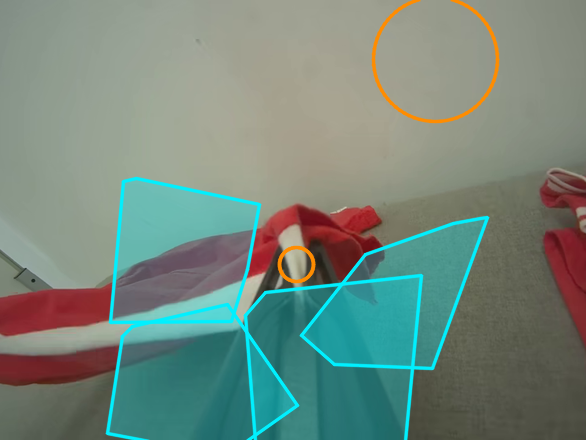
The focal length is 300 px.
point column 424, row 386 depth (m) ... 0.15
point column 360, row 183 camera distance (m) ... 0.44
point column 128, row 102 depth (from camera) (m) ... 0.46
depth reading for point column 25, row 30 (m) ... 0.44
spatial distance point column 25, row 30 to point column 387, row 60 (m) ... 0.52
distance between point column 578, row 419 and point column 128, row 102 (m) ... 0.57
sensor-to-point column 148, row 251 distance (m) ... 0.73
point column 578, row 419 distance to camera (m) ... 0.11
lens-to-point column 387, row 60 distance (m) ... 0.32
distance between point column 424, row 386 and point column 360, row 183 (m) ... 0.32
